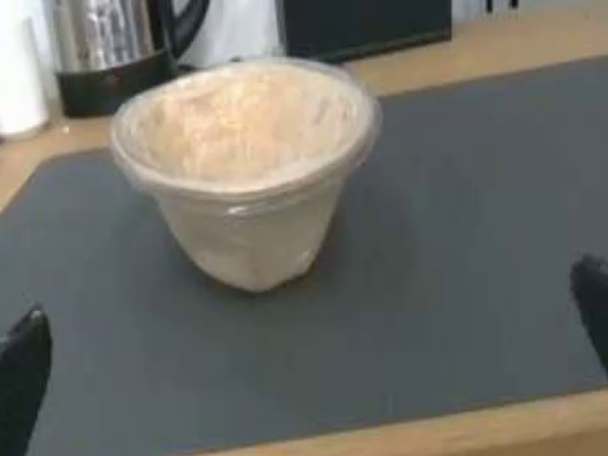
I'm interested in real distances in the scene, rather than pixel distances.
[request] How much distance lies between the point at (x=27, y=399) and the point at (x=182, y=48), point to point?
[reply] 713 mm
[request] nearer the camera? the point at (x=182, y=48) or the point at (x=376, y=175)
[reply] the point at (x=376, y=175)
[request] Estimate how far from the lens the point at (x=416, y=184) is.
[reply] 433 mm
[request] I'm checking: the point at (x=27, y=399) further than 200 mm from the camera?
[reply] no
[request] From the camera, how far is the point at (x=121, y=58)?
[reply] 701 mm
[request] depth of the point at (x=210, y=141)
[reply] 435 mm
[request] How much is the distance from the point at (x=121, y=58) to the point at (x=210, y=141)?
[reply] 317 mm
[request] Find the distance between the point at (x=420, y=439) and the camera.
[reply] 226 mm
